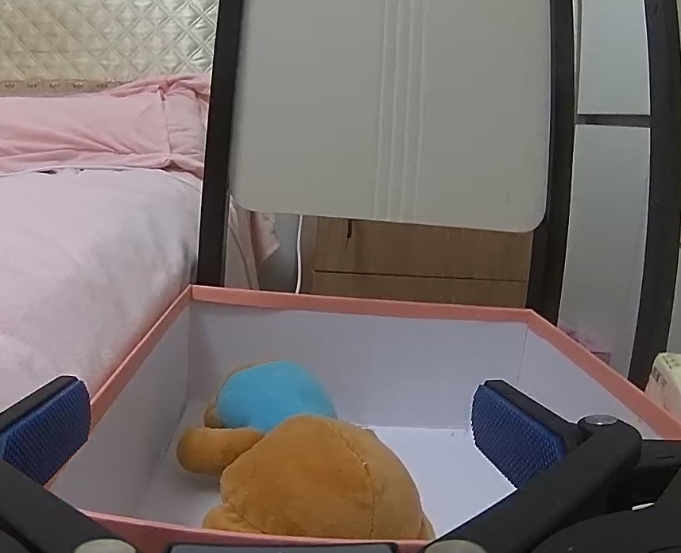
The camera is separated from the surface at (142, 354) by 34.4 centimetres.
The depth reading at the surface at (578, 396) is 40.8 centimetres.
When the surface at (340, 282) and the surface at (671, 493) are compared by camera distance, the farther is the surface at (340, 282).
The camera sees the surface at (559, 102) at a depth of 52.9 centimetres.
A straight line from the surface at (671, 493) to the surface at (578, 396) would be 36.3 centimetres long.
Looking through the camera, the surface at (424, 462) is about 47.3 centimetres away.
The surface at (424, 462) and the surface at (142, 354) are 25.3 centimetres apart.
